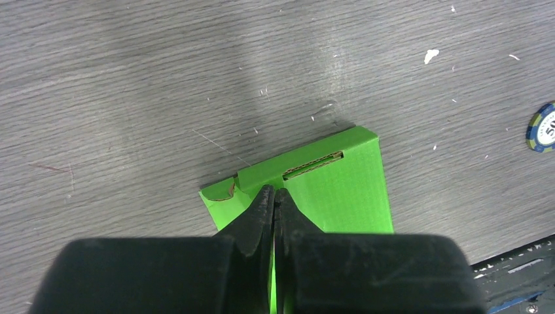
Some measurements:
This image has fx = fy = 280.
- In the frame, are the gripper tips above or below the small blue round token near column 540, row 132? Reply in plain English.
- In the frame, the gripper tips are below the small blue round token near column 540, row 132.
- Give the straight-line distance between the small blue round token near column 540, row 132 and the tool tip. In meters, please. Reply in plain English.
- Measured at the fingertips, my distance to the small blue round token near column 540, row 132 is 0.21 meters.
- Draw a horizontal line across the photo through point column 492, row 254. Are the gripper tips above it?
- Yes.
